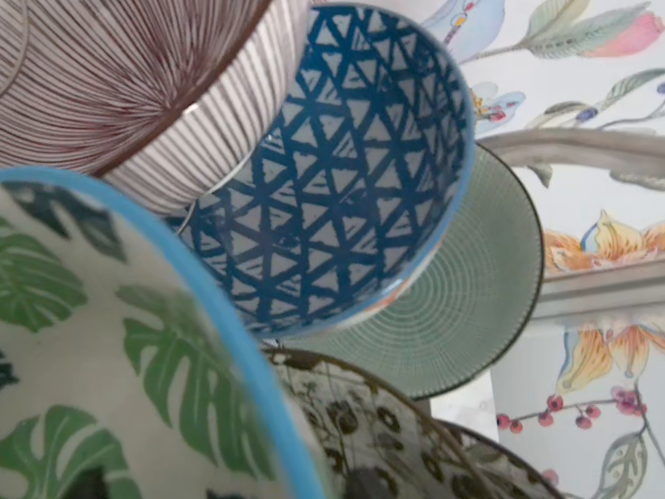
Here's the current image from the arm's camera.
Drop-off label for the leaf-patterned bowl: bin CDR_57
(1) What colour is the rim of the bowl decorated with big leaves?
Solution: The rim is light blue.
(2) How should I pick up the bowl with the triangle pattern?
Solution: Hold it gently by the rim with a steady grip, and avoid knocking it against the other dishes.
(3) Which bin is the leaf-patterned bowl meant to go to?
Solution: Bin CDR_57
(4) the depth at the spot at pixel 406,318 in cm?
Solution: 22.1 centimeters
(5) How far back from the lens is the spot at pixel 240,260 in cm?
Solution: 20.9 centimeters
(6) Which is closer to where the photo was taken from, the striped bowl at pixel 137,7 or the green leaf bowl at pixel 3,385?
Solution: the green leaf bowl
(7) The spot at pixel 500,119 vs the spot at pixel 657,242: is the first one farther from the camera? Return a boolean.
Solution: false
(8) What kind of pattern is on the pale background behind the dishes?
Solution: Colourful flowers and leaves
